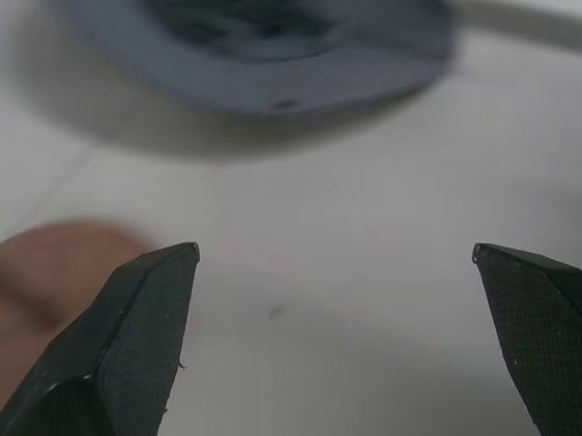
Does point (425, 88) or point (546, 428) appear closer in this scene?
point (546, 428)

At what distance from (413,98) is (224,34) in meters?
0.184

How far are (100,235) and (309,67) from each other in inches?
9.06

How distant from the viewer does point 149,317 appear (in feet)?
0.237

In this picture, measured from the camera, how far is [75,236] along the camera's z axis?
0.275 metres

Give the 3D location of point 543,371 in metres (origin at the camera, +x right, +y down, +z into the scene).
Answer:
(0.047, 0.028, 0.074)

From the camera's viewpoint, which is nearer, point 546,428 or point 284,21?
point 546,428

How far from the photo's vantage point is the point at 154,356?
74 millimetres

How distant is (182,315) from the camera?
9.1cm

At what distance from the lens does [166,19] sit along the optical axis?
0.385 metres

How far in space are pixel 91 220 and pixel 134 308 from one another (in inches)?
10.18

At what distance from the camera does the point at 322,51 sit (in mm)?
391

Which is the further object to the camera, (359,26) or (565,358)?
(359,26)

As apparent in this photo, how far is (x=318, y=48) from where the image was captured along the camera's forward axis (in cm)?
39.2

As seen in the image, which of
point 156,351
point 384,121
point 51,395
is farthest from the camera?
point 384,121

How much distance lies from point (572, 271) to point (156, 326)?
78mm

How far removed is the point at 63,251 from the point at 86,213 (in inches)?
1.60

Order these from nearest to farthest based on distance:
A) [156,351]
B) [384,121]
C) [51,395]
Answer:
[51,395]
[156,351]
[384,121]

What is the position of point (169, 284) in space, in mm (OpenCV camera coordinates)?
(-25, 13, 83)

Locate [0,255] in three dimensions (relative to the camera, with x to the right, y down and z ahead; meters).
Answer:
(-0.189, 0.024, 0.266)

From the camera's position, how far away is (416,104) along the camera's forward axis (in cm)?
36.4

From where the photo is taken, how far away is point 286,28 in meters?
0.386

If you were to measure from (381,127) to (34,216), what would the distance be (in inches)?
11.01
